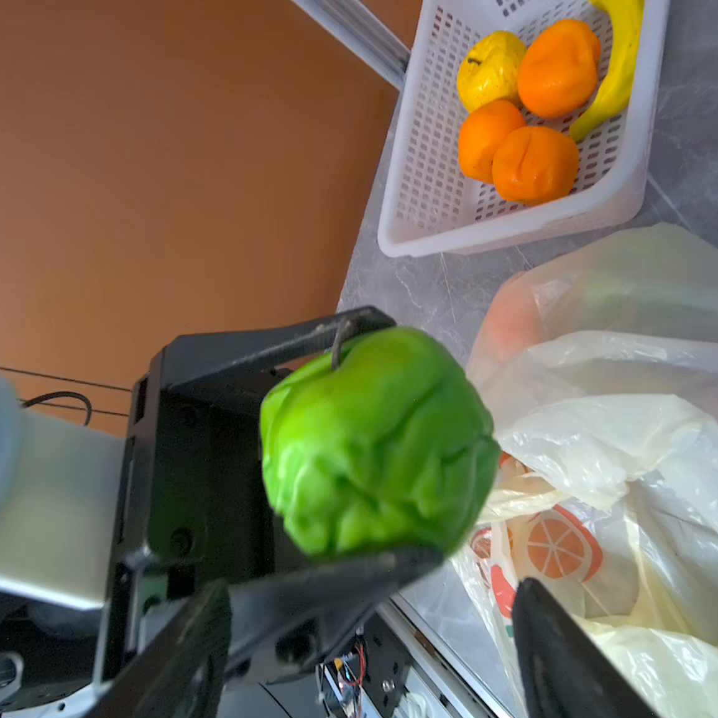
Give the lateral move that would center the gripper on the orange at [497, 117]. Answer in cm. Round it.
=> Just about 12 cm to the right.
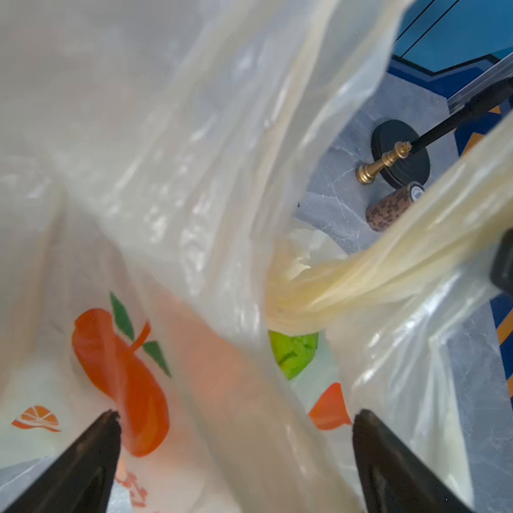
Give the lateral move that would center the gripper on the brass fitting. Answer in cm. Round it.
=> Just about 19 cm to the right.
